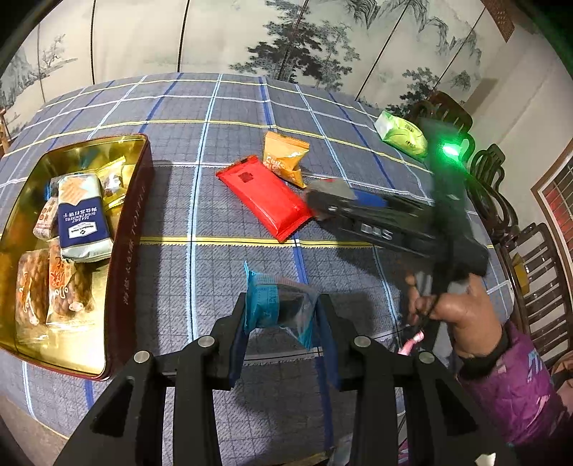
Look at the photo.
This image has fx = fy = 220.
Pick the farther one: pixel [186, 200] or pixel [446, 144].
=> Pixel [186, 200]
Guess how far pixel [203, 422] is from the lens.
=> 4.1 centimetres
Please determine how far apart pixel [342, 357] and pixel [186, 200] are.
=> 21.2 centimetres
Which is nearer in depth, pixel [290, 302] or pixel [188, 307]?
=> Pixel [290, 302]
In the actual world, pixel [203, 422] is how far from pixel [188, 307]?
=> 13.9 centimetres
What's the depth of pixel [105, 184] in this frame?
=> 17.1 centimetres
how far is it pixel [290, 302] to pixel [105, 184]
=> 22.2 centimetres
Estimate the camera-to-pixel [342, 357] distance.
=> 7.2 centimetres
